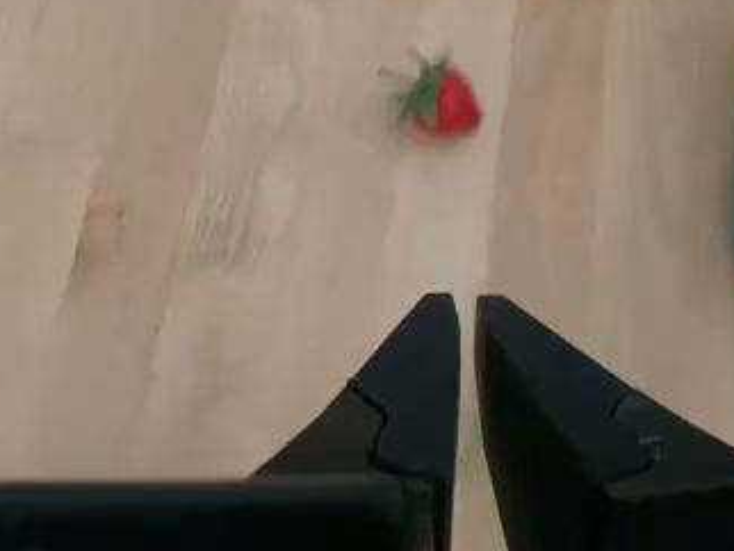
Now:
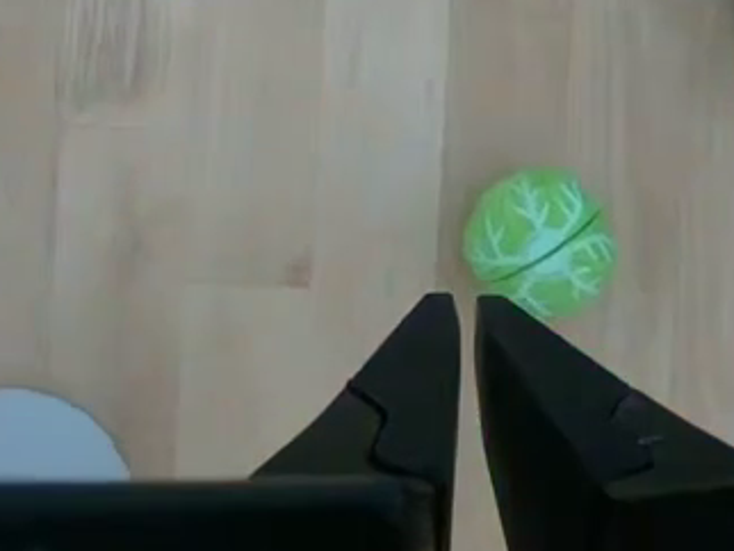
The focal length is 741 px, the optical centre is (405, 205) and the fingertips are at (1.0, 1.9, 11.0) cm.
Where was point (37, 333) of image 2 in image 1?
[121, 453]
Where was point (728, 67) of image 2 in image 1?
[721, 289]
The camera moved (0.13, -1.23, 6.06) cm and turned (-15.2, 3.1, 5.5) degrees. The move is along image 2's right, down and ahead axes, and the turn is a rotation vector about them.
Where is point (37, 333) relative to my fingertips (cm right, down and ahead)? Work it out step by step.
Match in image 1: (121, 453)
Lens distortion: small
Without the rotation = (121, 453) rotated by (15.2, -3.1, -5.5) degrees = (106, 277)
Parallax in x = 106 - 37 = 69 px
Pixels from centre = 106 - 405 = -299 px
Depth = (focal length · move right - pixels from centre · move ahead) / parallax = (741 · 0.13 - (-299) · 6.06) / 69 = (96.33 - (-1811.94)) / 69 = 1908.27 / 69 = 27.7 cm
Right of the camera = (x - centre x) · depth / focal length = (37 - 405) · 27.7 / 741 = -13.8 cm
Down from the camera = (y - centre y) · depth / focal length = (333 - 205) · 27.7 / 741 = 4.8 cm
From the fingertips = (right, down, depth) - fingertips = (-13.8, 4.8, 27.7) - (1.0, 1.9, 11.0) = (-14.8, 2.9, 16.7) cm
Is that point where the fingertips would close? no
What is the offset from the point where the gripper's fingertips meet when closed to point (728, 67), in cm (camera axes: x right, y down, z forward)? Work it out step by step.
Match in image 1: (721, 289)
Lens distortion: small
Without the rotation = (721, 289) rotated by (15.2, -3.1, -5.5) degrees = (675, 63)
Parallax in x = 675 - 728 = -53 px
Pixels from centre = 675 - 405 = 270 px
Depth = (focal length · move right - pixels from centre · move ahead) / parallax = (741 · 0.13 - 270 · 6.06) / (-53) = (96.33 - 1636.2) / (-53) = -1539.87 / (-53) = 29.1 cm
Right of the camera = (x - centre x) · depth / focal length = (728 - 405) · 29.1 / 741 = 12.7 cm
Down from the camera = (y - centre y) · depth / focal length = (67 - 205) · 29.1 / 741 = -5.4 cm
From the fingertips = (right, down, depth) - fingertips = (12.7, -5.4, 29.1) - (1.0, 1.9, 11.0) = (11.7, -7.3, 18.1) cm
Is that point where the fingertips would close? no
